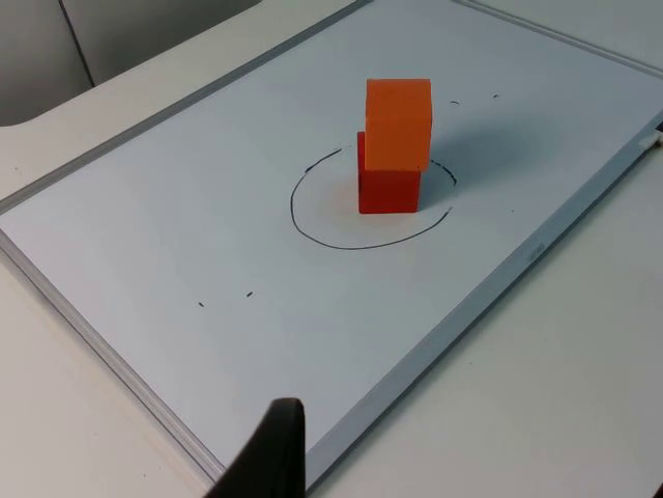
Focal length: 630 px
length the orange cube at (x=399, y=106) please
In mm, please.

Estimated 68 millimeters.

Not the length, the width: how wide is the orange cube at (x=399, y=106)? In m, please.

roughly 0.047 meters

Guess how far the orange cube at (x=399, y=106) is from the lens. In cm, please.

It's about 46.6 centimeters away.

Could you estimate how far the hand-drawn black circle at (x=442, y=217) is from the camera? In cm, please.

That's 52.8 centimeters.

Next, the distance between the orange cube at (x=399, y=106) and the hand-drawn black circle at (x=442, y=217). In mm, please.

That's roughly 107 millimeters.

